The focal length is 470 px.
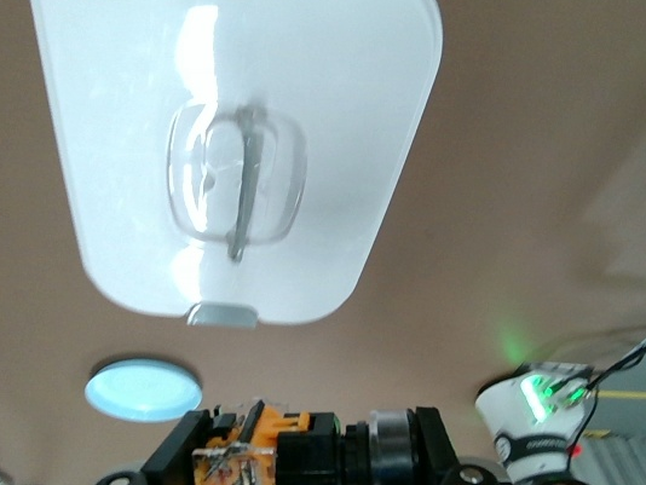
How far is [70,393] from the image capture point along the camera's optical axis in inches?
32.25

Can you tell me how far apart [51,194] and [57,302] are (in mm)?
196

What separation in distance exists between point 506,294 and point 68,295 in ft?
2.074

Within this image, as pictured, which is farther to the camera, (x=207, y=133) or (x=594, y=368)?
(x=594, y=368)

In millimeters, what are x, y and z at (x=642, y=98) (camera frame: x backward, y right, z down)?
(-488, 343, -154)

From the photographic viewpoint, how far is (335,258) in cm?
41.3

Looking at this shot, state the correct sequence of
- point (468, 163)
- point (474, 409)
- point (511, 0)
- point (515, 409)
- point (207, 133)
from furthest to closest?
point (474, 409) > point (515, 409) > point (468, 163) > point (511, 0) > point (207, 133)

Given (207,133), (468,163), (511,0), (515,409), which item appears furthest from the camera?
(515,409)

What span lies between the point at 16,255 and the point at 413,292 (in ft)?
1.720

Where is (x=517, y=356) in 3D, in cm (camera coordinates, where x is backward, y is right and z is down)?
(-84.0, 35.8, 20.9)

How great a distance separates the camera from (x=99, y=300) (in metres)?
0.656

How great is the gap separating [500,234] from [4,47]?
57.3 cm

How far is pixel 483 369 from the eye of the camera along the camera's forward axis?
34.09 inches

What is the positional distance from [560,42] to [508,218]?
0.224m

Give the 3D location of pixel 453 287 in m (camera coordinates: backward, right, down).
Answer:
(-0.689, 0.194, 0.067)

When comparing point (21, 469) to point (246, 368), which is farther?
point (21, 469)

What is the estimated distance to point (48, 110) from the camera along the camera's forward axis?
18.13 inches

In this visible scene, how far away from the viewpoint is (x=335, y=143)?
0.332m

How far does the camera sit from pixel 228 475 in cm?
13.0

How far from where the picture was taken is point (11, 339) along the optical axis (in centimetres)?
70.0

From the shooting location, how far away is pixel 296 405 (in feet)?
2.972

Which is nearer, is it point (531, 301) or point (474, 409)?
point (531, 301)

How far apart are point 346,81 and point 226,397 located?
0.711 metres
